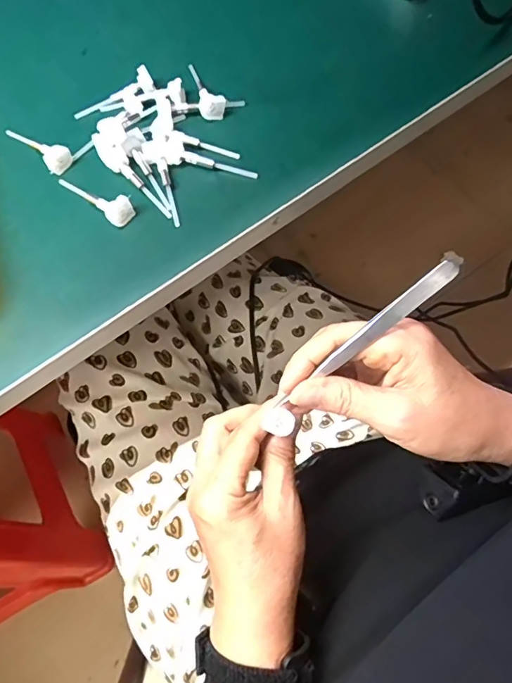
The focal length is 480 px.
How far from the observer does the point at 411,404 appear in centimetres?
25.6

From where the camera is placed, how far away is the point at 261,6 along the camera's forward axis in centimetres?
40.5

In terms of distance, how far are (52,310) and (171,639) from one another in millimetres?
299

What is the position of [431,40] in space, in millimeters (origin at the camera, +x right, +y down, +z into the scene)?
(138, -237, 377)

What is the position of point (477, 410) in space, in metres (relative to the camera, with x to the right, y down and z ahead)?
(0.121, 0.037, 0.261)

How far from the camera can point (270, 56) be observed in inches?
15.02

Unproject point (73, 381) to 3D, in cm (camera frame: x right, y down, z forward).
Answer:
(-16.8, 3.7, 44.2)

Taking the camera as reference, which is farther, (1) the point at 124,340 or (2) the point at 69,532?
(2) the point at 69,532

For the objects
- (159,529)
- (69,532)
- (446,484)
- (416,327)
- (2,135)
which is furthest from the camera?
(69,532)

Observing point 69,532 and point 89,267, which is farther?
point 69,532

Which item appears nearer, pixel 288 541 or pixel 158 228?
pixel 288 541

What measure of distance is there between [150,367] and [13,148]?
8.30 inches

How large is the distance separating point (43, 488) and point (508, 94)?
125.6cm

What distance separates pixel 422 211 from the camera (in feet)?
3.26

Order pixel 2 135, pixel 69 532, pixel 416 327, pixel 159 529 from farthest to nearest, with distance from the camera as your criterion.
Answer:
1. pixel 69 532
2. pixel 159 529
3. pixel 2 135
4. pixel 416 327

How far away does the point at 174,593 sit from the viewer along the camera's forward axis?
1.323 feet

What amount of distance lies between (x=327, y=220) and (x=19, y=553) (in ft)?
2.83

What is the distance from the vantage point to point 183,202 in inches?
12.87

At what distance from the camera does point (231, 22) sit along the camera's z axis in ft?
1.31

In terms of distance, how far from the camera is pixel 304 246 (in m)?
1.15

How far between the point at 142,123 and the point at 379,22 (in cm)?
21.6

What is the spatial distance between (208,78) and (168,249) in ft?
0.51

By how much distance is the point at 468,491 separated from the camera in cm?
30.8
